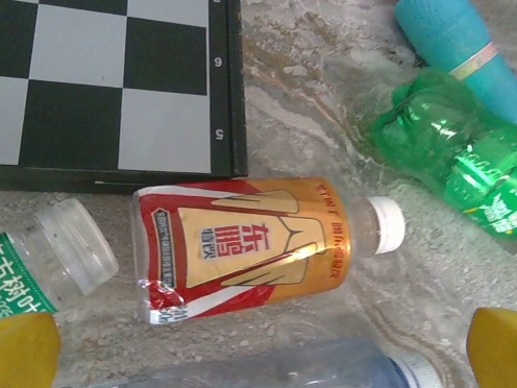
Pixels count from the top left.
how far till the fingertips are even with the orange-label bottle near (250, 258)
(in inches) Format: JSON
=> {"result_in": 2.6}
